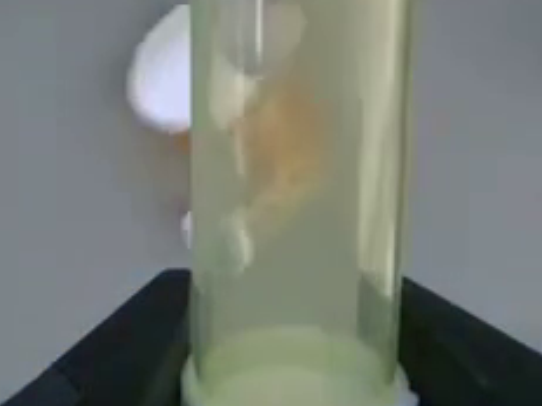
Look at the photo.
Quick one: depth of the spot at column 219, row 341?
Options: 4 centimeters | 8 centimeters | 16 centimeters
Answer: 8 centimeters
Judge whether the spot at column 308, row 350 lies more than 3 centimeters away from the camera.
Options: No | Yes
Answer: Yes
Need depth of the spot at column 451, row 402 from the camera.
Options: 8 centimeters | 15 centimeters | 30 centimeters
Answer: 8 centimeters
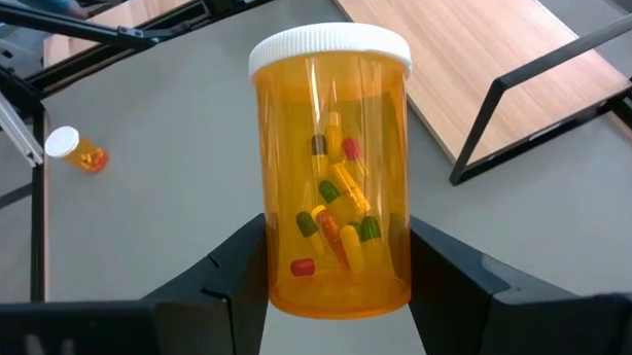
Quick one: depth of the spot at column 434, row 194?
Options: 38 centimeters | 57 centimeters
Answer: 38 centimeters
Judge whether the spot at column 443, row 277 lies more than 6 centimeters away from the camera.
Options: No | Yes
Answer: Yes
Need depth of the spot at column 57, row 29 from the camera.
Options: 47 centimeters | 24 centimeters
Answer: 47 centimeters
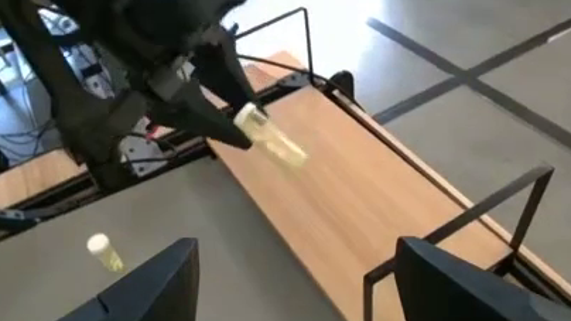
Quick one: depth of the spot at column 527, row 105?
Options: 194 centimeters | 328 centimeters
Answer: 194 centimeters
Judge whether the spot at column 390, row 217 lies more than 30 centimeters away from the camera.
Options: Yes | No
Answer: Yes
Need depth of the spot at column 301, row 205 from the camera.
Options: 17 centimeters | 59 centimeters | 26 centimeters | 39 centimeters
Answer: 59 centimeters
